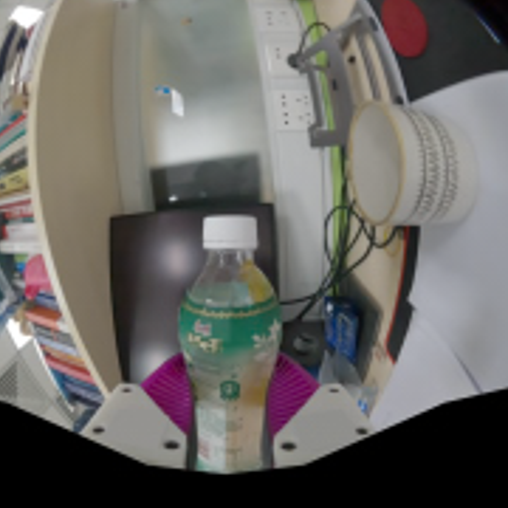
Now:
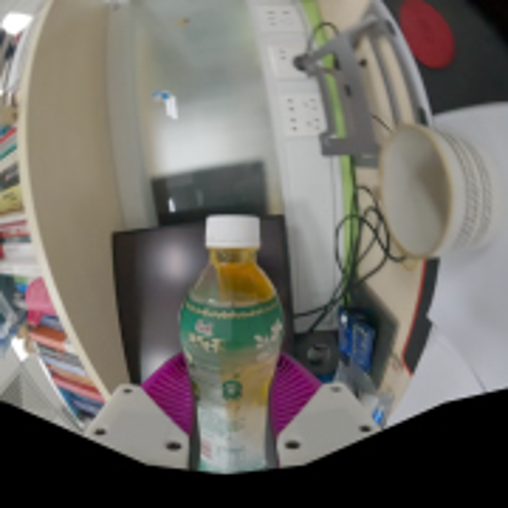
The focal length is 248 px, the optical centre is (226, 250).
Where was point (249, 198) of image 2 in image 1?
[244, 190]
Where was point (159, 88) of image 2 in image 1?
[161, 83]
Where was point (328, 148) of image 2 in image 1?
[316, 139]
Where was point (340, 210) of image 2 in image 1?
[329, 201]
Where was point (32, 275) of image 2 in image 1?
[32, 252]
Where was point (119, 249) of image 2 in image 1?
[116, 233]
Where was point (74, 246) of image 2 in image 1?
[74, 226]
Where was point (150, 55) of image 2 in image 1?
[155, 52]
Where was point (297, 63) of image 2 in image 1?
[291, 61]
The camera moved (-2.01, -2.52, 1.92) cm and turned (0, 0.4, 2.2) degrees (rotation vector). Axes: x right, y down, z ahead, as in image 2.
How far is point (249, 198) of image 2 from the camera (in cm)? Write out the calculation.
Match in image 1: (244, 190)
Lens distortion: small
Corrected for the turn = (244, 190) rotated by (0, -0.4, -2.2) degrees = (240, 189)
Parallax in x = 240 − 249 = -9 px, too small to triangulate
Depth by eye ≈ 45.7 cm
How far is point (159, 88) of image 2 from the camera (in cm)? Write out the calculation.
Match in image 1: (161, 83)
Lens distortion: too large to triangulate
Depth by eye ≈ 40.4 cm
